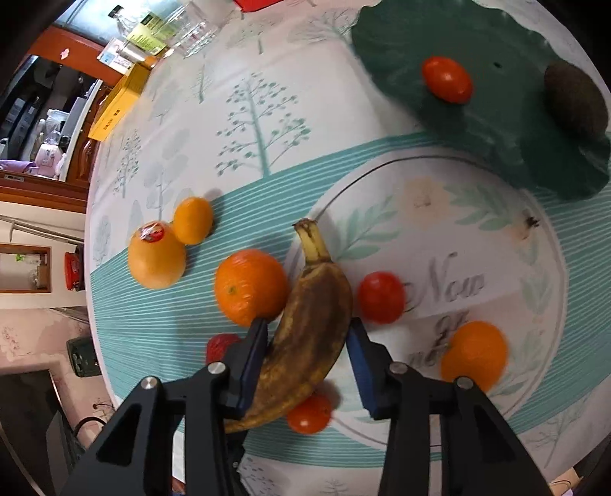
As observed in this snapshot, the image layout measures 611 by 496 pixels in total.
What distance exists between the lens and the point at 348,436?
13.0cm

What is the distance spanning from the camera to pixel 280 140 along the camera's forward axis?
155mm

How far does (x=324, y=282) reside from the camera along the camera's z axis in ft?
0.35

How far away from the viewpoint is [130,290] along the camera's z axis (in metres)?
0.22

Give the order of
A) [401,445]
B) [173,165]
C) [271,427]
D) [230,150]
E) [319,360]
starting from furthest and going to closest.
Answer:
1. [173,165]
2. [230,150]
3. [271,427]
4. [319,360]
5. [401,445]

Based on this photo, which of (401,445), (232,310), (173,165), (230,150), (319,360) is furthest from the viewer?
(173,165)

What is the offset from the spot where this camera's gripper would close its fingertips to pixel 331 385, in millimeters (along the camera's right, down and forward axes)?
(15, 44, 7)

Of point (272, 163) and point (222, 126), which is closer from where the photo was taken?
point (272, 163)

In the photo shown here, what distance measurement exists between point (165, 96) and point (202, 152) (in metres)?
0.18

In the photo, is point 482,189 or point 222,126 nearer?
point 482,189

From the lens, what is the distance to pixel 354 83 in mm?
136

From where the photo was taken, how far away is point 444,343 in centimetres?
11.3

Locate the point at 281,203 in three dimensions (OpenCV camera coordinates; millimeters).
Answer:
(-17, -40, 152)

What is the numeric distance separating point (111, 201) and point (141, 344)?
228 millimetres

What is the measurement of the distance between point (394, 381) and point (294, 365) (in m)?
0.05

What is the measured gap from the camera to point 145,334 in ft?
0.68

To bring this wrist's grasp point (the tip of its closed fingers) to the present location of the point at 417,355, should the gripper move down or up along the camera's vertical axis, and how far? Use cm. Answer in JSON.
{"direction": "down", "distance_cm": 1.8}

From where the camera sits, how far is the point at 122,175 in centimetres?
25.2

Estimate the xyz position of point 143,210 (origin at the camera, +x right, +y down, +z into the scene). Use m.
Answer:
(-0.189, -0.060, 0.217)

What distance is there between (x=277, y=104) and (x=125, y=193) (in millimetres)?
243

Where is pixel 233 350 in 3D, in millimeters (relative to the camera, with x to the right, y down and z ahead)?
(-31, 37, 91)

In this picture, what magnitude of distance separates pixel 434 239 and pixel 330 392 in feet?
0.38

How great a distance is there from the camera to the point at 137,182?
229mm

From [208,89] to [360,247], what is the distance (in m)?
0.24

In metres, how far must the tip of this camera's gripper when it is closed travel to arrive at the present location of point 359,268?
0.04

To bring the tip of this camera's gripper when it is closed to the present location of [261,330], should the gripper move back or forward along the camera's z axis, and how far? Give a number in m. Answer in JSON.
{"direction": "back", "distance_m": 0.025}

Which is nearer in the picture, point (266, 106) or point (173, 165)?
point (266, 106)
